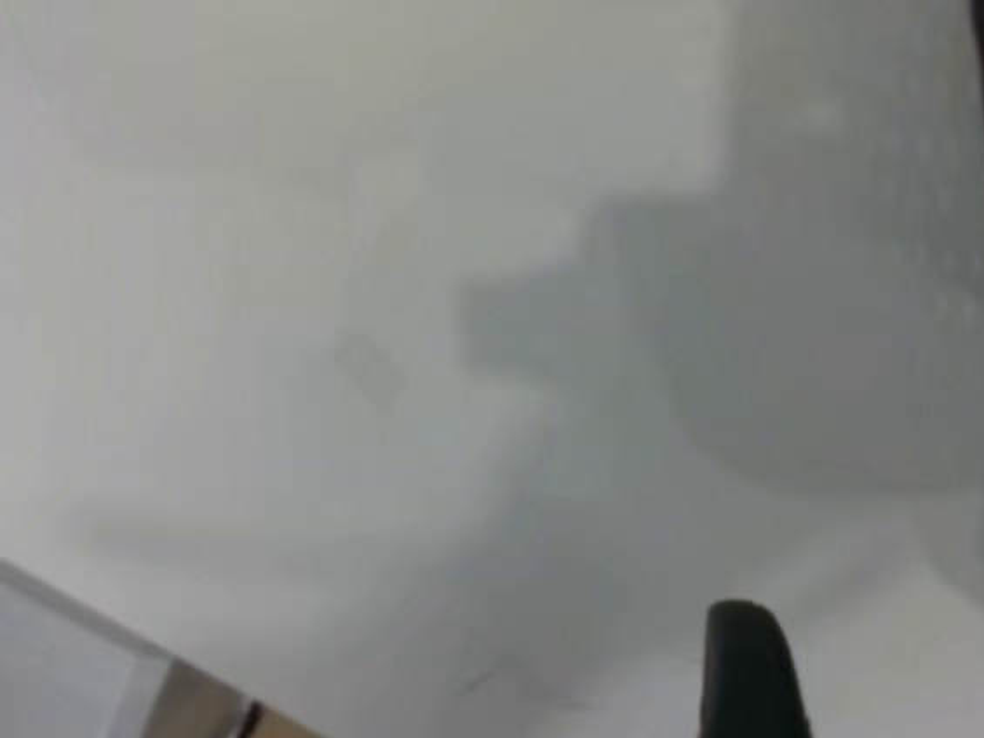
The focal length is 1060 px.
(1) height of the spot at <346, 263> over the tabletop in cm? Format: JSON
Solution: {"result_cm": 0.0}
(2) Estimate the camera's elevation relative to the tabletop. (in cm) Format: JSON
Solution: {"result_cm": 23.4}
